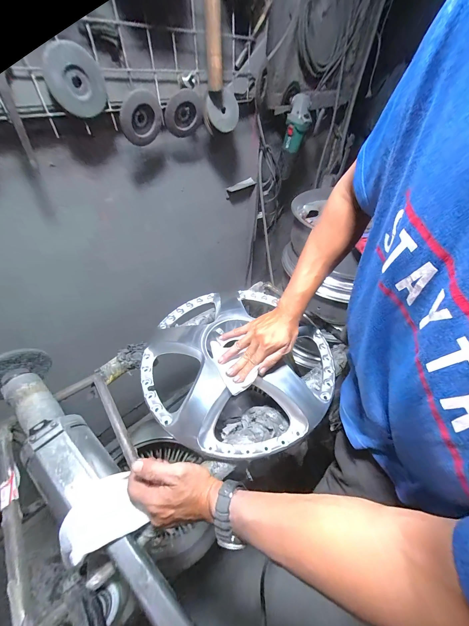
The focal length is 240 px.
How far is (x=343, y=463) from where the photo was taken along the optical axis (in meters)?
0.48

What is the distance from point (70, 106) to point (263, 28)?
51.2 centimetres

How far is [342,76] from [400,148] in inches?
39.41

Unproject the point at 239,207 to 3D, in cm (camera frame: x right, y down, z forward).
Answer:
(1.9, -37.8, 84.7)

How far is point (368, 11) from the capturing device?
796 mm

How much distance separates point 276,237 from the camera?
1228mm

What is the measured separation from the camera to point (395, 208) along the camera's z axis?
0.25m

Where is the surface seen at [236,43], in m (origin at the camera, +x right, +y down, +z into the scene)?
(0.005, -0.614, 0.539)

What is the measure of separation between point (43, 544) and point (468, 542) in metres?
0.53

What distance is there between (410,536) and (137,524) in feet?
1.11

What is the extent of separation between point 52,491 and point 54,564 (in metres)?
0.10

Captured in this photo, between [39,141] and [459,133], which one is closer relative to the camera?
[459,133]

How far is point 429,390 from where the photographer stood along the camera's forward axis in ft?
0.68

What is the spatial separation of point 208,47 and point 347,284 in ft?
2.31

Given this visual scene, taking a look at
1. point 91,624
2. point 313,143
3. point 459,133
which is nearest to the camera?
point 459,133

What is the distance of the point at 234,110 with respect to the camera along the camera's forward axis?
59.6cm

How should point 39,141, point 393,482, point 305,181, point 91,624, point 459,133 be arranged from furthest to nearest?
point 305,181 → point 39,141 → point 393,482 → point 91,624 → point 459,133

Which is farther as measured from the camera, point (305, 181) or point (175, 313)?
point (305, 181)

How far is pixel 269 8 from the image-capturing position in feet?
1.85

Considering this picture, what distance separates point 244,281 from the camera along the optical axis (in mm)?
1100

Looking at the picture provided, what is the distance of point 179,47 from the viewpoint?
480mm

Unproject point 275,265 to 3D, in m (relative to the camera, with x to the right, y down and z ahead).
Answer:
(0.242, -0.275, 1.375)

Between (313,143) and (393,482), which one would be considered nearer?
(393,482)
